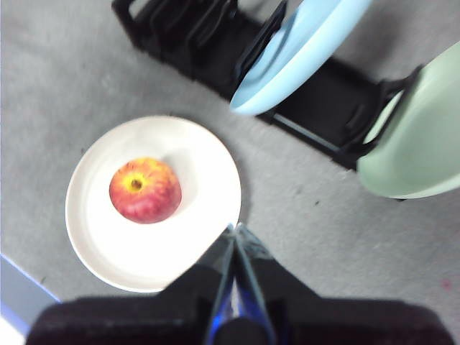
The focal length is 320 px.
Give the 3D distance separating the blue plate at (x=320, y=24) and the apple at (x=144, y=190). 21.5cm
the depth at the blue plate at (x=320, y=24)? 23.6cm
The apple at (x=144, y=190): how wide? 6.9cm
